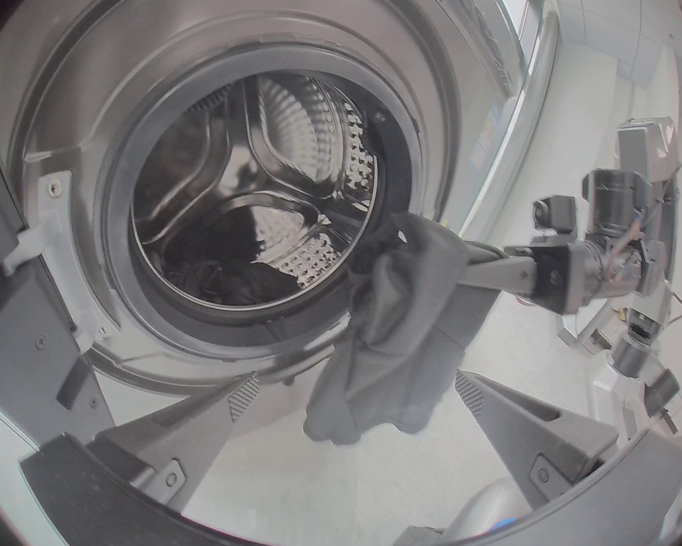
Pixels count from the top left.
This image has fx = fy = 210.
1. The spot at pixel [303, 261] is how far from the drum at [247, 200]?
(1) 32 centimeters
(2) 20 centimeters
2
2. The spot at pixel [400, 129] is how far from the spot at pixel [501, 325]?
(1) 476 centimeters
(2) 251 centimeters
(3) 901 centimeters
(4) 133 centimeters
4
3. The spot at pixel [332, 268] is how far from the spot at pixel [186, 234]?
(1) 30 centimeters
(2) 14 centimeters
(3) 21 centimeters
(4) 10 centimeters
1
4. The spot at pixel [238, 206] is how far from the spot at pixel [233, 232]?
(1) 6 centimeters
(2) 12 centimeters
1
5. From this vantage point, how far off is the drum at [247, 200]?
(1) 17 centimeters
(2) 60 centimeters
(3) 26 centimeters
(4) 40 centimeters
4
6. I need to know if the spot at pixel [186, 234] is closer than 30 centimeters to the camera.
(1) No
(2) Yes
1
